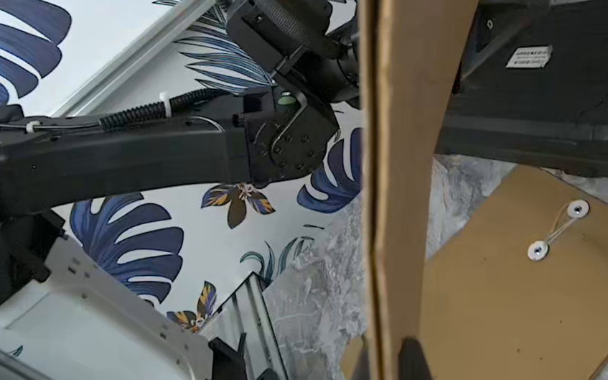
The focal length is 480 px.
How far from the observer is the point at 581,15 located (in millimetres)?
592

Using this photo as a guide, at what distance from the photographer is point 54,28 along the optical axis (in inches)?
26.88

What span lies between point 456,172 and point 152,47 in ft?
1.52

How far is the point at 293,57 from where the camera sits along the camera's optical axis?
0.39 metres

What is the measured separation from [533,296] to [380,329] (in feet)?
1.59

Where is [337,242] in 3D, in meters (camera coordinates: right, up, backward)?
(0.058, -0.073, -0.804)

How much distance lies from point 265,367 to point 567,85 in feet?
1.77

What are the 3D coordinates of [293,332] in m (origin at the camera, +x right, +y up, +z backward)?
(-0.007, -0.181, -0.747)

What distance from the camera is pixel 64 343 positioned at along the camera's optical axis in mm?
463

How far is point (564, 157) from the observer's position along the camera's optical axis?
20.84 inches

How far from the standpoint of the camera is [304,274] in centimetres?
81.2

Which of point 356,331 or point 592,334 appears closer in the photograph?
point 592,334

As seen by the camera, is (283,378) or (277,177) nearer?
(277,177)

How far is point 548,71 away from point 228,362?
0.49m

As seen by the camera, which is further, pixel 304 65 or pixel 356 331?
pixel 356 331

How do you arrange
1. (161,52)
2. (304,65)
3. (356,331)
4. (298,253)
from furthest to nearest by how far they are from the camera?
(298,253), (161,52), (356,331), (304,65)

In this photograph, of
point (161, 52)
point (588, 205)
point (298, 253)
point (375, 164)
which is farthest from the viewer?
point (298, 253)

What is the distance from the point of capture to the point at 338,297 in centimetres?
72.5

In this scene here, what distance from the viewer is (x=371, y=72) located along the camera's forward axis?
71mm

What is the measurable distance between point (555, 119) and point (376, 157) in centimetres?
52.9

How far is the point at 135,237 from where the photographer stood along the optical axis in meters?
0.82

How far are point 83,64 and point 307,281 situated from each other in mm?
431

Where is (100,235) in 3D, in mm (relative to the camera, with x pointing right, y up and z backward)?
(-288, -53, -803)
